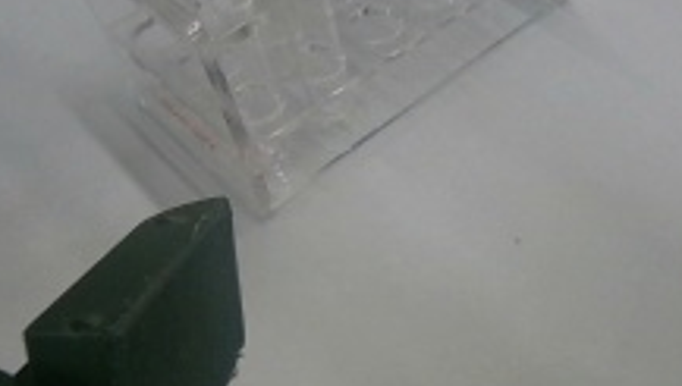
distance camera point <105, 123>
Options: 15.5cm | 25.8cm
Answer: 25.8cm
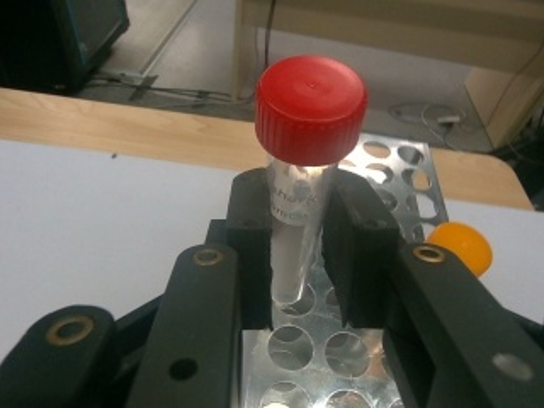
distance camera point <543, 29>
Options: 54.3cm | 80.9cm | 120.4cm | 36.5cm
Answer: 120.4cm
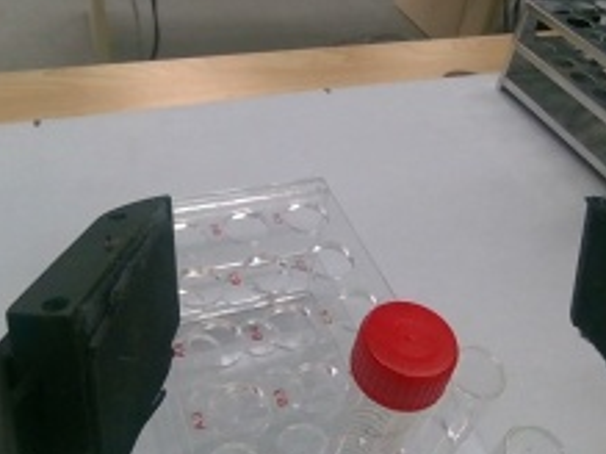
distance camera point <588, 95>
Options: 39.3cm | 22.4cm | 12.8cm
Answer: 39.3cm
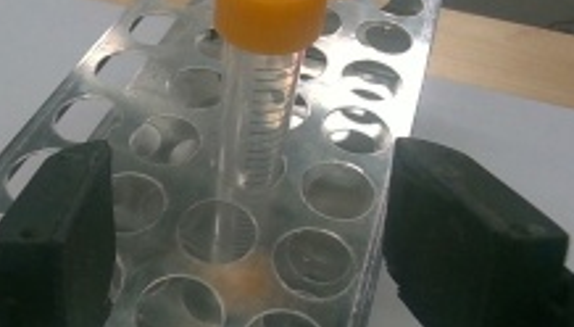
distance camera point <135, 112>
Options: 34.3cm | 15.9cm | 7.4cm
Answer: 15.9cm
